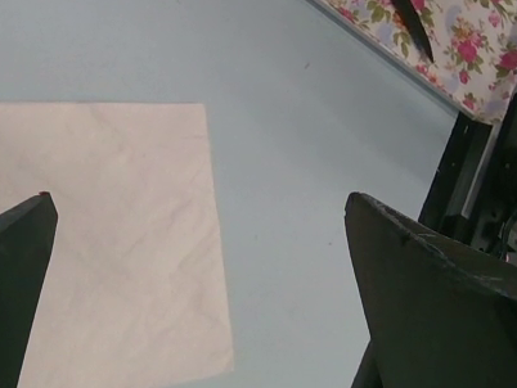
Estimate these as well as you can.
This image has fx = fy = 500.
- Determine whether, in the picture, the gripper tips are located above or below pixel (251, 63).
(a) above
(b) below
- b
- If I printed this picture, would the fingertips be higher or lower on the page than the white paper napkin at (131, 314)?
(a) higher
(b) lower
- a
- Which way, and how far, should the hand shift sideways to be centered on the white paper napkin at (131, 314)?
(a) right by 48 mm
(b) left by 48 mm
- b
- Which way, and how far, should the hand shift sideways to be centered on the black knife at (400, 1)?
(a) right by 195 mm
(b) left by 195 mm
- a
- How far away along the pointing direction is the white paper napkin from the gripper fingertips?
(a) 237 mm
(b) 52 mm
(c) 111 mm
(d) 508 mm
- b
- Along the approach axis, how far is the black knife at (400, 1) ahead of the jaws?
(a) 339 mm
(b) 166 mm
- a
